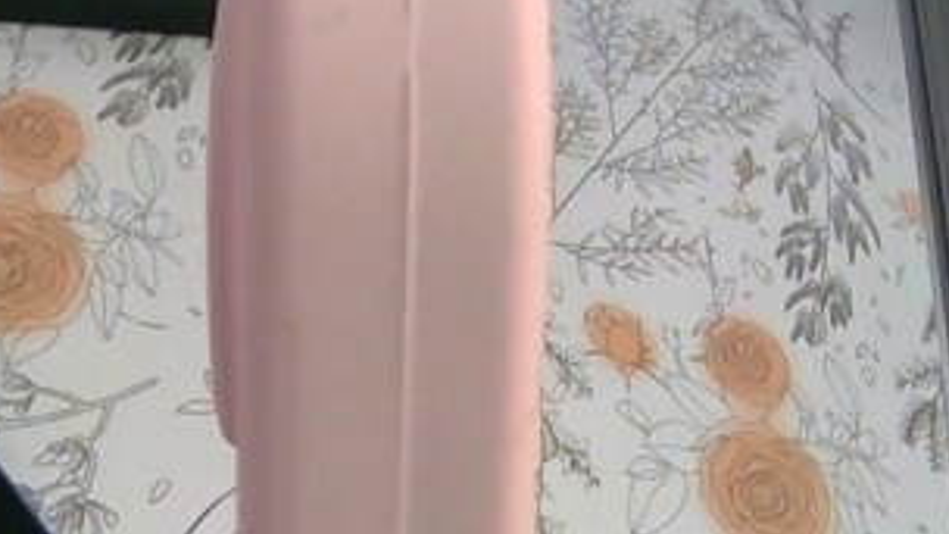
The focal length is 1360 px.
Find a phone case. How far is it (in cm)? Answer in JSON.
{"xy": [382, 79], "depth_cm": 5.0}
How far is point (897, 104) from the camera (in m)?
0.460
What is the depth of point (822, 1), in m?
0.477
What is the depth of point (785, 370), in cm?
38.0
